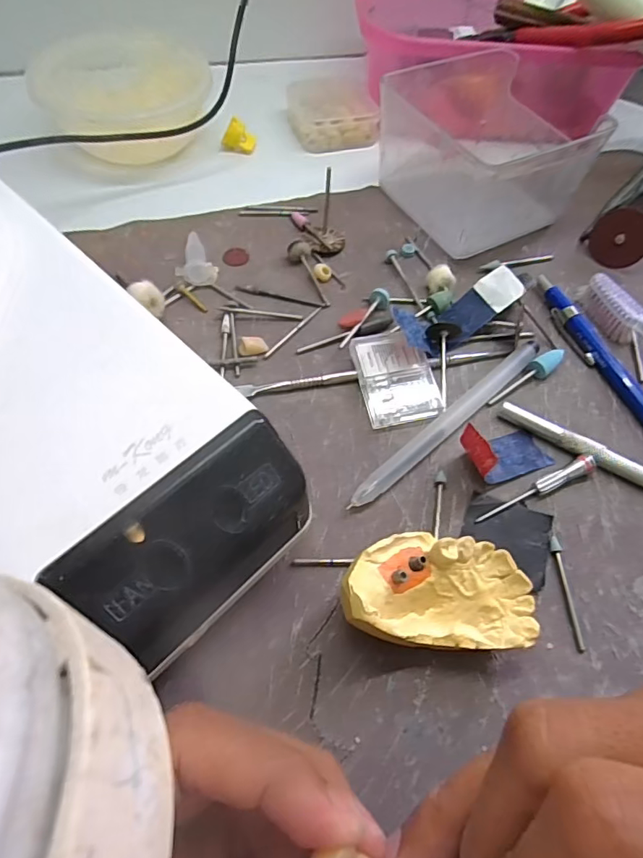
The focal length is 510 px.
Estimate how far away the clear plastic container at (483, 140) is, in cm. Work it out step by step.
Opposite edges: (380, 125), (616, 125)
Real size parallel to the image plane ≈ 13.8 cm
Size in pixels = 616 − 380 = 236 px
Depth = focal length × real size ÷ size in pixels = 510 × 13.8 ÷ 236 = 29.8 cm
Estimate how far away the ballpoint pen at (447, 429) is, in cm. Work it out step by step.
Opposite edges: (348, 508), (535, 347)
Real size parallel to the image plane ≈ 11.2 cm
Size in pixels = √((535 − 348)² + (508 − 347)²) = 247 px
Depth = focal length × real size ÷ size in pixels = 510 × 11.2 ÷ 247 = 23.1 cm
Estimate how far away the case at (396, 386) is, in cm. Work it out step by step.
Opposite edges: (383, 333), (409, 424)
Real size parallel to the image plane ≈ 4.4 cm
Size in pixels = √((409 − 383)² + (424 − 333)²) = 95 px
Depth = focal length × real size ÷ size in pixels = 510 × 4.4 ÷ 95 = 23.6 cm
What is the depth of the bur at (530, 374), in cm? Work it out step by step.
Opposite edges: (493, 405), (557, 348)
Real size parallel to the image plane ≈ 4.2 cm
Size in pixels = √((557 − 493)² + (405 − 348)²) = 86 px
Depth = focal length × real size ÷ size in pixels = 510 × 4.2 ÷ 86 = 24.9 cm
